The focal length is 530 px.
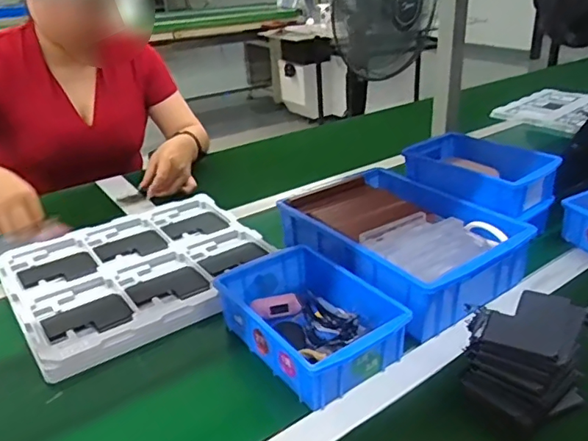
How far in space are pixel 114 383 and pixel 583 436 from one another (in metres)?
0.476

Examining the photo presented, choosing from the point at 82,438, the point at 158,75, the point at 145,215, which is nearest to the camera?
the point at 82,438

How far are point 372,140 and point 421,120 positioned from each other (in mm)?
136

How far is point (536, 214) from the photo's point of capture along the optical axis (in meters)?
0.784

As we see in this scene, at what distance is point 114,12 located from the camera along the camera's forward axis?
3.277 feet

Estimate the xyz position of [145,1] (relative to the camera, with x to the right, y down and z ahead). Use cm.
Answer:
(-27.3, -40.7, 100.4)

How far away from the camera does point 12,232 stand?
2.573ft

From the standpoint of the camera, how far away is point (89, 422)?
56.7 cm

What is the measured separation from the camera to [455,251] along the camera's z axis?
2.121 ft

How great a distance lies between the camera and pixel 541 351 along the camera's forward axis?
443mm

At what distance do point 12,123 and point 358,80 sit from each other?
3.335ft

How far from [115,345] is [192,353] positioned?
0.273 ft

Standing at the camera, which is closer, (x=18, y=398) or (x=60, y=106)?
(x=18, y=398)

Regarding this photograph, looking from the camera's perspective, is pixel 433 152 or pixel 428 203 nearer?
pixel 428 203

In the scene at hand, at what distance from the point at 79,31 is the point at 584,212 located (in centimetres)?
93.7

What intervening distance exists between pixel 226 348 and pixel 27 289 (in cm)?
26.7

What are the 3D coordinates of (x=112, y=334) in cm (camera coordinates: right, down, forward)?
(-20.0, 12.7, 60.5)

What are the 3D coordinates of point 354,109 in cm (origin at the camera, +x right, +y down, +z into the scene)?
(21.3, -38.7, 184.3)

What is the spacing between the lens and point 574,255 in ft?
2.550

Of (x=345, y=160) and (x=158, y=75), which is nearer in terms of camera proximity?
(x=158, y=75)

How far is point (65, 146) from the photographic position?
3.641 feet

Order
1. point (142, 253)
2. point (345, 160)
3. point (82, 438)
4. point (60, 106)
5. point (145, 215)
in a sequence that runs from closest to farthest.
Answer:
point (82, 438) < point (142, 253) < point (145, 215) < point (60, 106) < point (345, 160)

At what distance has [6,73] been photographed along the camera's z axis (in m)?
1.000
